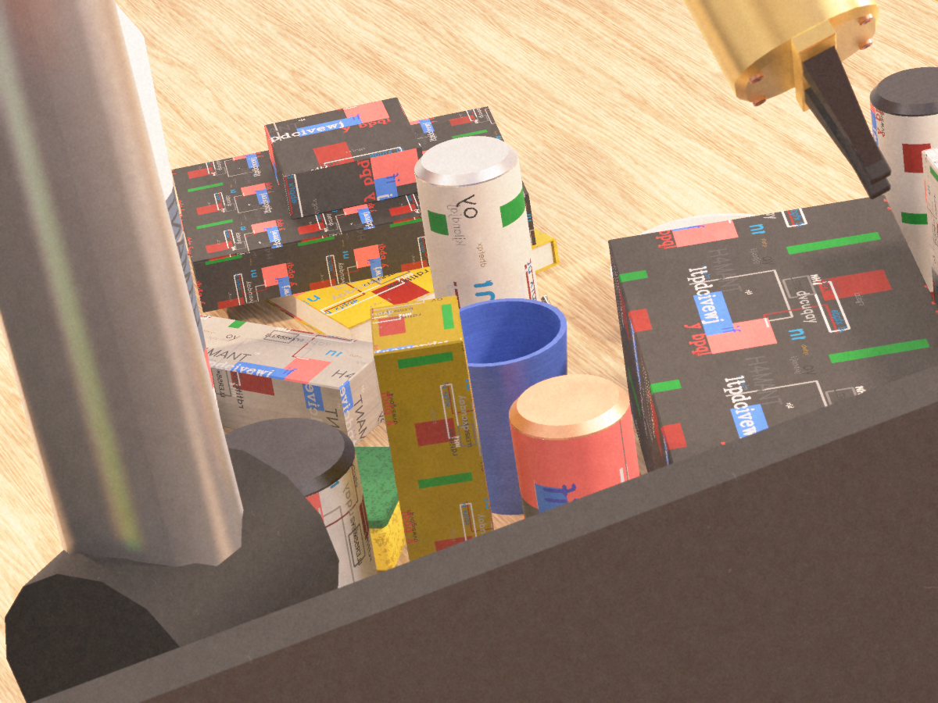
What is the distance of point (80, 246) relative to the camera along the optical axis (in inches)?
50.17

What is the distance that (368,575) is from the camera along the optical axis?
1.53 meters

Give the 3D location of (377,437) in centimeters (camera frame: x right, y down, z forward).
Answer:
(-4.7, 4.4, 174.1)

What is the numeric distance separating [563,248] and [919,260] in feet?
0.82

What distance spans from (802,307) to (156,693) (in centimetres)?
67.4

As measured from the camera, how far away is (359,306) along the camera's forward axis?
1838 mm

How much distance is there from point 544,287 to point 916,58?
34.0cm

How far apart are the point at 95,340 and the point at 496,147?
0.46 m

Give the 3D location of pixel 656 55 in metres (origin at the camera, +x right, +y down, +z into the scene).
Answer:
(0.118, -0.187, 2.125)

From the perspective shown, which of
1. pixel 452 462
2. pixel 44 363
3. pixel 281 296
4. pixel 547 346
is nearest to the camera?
pixel 44 363

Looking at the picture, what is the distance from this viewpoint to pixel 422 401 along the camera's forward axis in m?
1.46

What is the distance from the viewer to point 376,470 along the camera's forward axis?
1648 mm

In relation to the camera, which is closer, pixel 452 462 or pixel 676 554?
pixel 676 554

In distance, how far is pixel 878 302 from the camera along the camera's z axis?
5.188ft

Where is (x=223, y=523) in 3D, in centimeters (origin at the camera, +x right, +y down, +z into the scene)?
(-9.8, 6.9, 134.8)

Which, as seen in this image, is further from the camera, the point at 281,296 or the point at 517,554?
the point at 281,296

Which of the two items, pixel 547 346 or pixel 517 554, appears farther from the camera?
pixel 547 346

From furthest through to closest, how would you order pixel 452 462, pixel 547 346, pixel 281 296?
pixel 281 296
pixel 547 346
pixel 452 462

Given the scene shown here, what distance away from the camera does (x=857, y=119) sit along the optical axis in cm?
110.0

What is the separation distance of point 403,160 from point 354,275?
7.0cm

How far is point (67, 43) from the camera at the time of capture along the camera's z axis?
1.25 meters

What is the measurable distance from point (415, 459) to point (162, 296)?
20.7 cm

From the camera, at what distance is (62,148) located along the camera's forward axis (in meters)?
1.26
